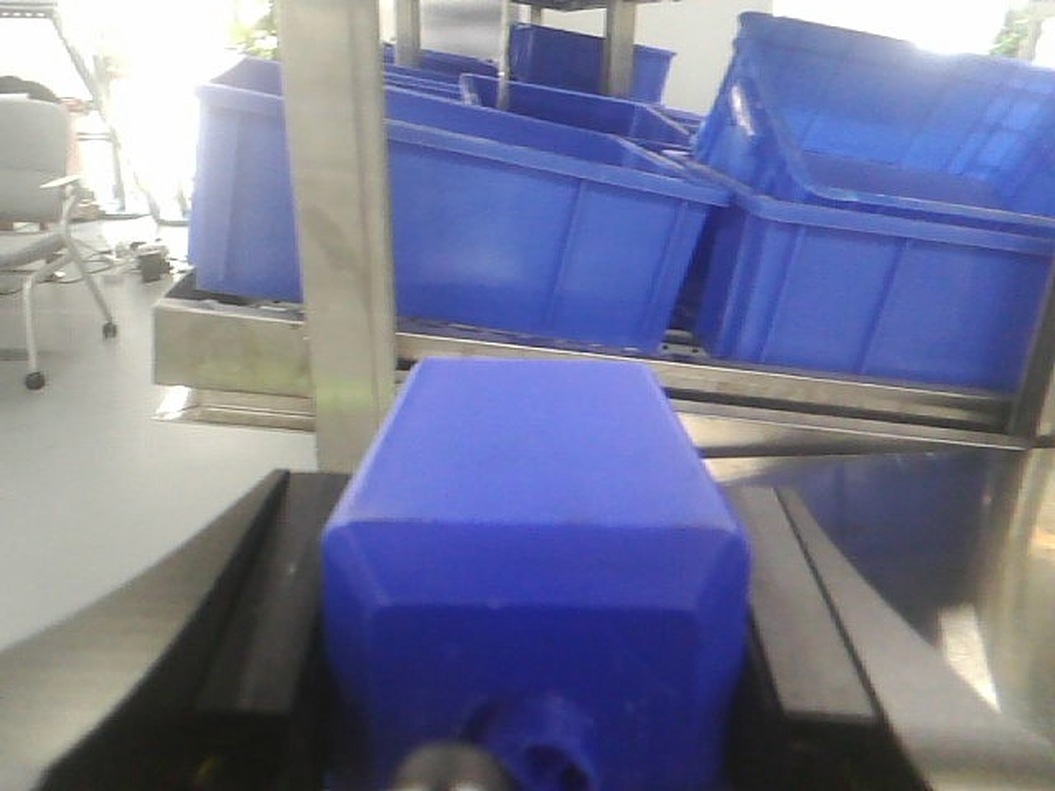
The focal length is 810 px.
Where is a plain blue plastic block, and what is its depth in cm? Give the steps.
Location: (536, 547)
Edges: (325, 575), (747, 575)
Size in the image = 747 − 325 = 422 px
Actual size ≈ 4.1 cm
Depth = focal length × actual size / size in the image = 810 × 4.1 / 422 = 7.9 cm
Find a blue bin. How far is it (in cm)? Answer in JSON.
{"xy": [551, 48], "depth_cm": 148.4}
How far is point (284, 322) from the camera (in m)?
0.645
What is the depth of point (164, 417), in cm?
66.7
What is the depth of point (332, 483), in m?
0.108
